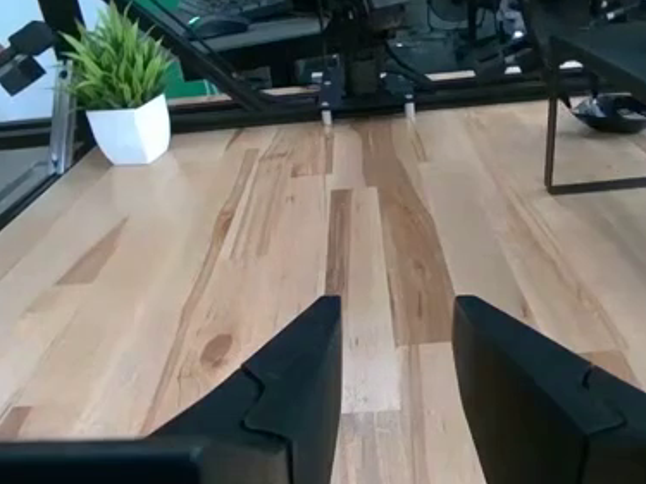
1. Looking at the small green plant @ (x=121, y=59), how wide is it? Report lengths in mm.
The physical width of the small green plant @ (x=121, y=59) comes out to 101 millimeters.
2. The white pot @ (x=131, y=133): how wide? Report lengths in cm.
The estimated width of the white pot @ (x=131, y=133) is 8.0 centimeters.
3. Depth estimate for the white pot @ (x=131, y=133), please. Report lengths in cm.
From where the picture was taken, the white pot @ (x=131, y=133) is about 61.9 centimeters away.
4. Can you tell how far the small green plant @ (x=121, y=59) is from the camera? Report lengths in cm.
The camera is separated from the small green plant @ (x=121, y=59) by 58.2 centimeters.
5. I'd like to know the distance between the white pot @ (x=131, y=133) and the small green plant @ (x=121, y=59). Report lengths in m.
The white pot @ (x=131, y=133) and the small green plant @ (x=121, y=59) are 0.080 meters apart.
